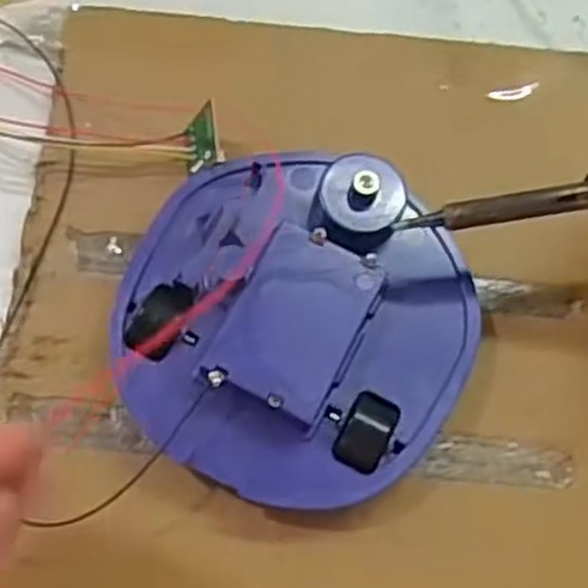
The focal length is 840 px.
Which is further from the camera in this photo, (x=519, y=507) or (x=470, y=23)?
(x=470, y=23)

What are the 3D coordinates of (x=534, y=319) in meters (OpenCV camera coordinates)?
(0.080, 0.008, 0.281)

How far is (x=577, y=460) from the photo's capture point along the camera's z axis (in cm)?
26.8

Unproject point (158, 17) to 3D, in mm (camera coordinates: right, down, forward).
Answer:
(-50, -102, 304)

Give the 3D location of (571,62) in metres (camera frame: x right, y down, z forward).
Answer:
(0.103, -0.086, 0.310)

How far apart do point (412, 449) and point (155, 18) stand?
179 mm

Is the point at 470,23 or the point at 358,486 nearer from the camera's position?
the point at 358,486

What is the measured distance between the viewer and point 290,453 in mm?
248

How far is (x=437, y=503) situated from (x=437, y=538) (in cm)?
1.0

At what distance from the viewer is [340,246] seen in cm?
25.6

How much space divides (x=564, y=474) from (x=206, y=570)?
0.11m

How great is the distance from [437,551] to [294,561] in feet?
0.14

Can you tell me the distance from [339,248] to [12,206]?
115 millimetres

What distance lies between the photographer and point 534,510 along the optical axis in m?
0.26

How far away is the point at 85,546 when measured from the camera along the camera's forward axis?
0.805 feet

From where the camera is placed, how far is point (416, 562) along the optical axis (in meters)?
0.26

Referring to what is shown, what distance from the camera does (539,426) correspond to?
0.888ft

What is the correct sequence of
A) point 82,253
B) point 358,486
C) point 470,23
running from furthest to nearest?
point 470,23 > point 82,253 > point 358,486

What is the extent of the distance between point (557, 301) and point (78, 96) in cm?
18.1

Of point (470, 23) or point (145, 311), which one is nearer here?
point (145, 311)

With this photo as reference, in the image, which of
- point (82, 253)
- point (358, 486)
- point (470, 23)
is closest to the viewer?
point (358, 486)

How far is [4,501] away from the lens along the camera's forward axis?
0.15 m

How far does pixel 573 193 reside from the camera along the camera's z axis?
241 millimetres
